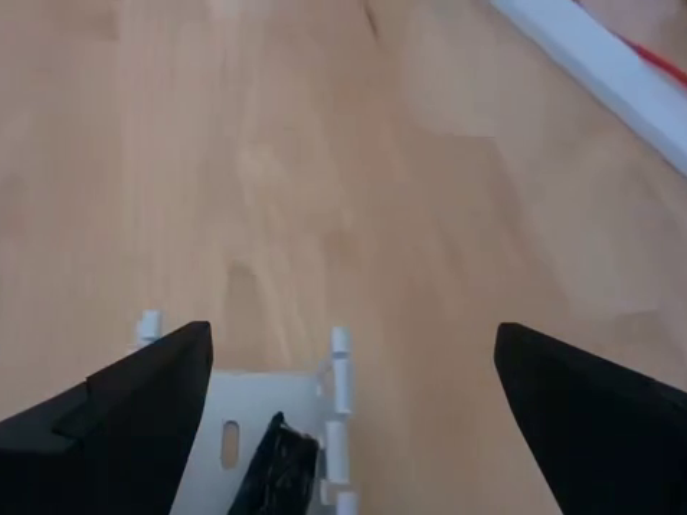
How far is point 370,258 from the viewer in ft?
0.57

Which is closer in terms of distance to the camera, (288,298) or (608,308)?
(288,298)

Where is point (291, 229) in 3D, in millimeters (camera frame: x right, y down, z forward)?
(-19, -10, 170)

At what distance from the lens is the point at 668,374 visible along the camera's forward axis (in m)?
0.19

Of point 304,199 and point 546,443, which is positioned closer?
point 546,443

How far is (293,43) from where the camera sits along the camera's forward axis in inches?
8.55

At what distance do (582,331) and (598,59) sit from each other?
0.18 m

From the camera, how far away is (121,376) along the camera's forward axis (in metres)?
0.07

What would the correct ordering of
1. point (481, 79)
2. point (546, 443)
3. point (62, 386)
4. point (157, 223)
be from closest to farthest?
point (546, 443), point (62, 386), point (157, 223), point (481, 79)

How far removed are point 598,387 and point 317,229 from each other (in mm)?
114

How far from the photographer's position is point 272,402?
140 millimetres

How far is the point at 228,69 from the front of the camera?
0.20 metres

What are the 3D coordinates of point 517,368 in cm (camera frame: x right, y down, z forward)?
(3.6, 2.3, 10.0)

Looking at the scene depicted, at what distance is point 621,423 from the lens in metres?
0.07

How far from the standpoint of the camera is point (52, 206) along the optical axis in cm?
14.8

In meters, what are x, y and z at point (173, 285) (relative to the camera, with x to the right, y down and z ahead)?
(-0.055, 0.009, 0.147)

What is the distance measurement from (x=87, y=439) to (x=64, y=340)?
89 mm

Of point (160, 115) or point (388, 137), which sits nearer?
point (160, 115)

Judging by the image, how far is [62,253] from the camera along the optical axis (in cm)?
14.2

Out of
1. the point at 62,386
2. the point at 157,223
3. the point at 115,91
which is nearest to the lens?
the point at 62,386

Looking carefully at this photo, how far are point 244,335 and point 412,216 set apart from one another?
84 mm

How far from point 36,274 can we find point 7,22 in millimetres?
114
